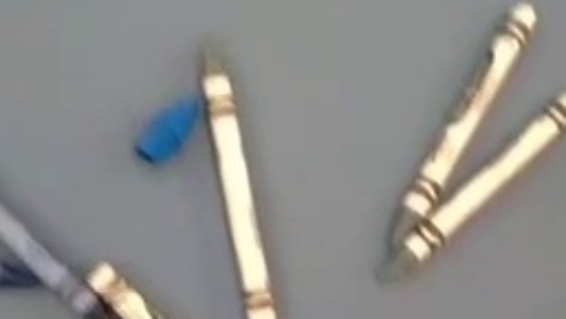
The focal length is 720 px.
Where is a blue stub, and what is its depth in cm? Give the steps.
Pixel: (166, 130)
Edges: (142, 159), (200, 101)
Size in the image = √((200 - 142)² + (159 - 101)²) = 82 px
True size ≈ 2.6 cm
Distance from the camera = focal length × true size / size in the image = 720 × 2.6 / 82 = 22.8 cm
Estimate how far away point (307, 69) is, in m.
0.229
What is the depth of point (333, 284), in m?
0.233
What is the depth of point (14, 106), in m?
0.214
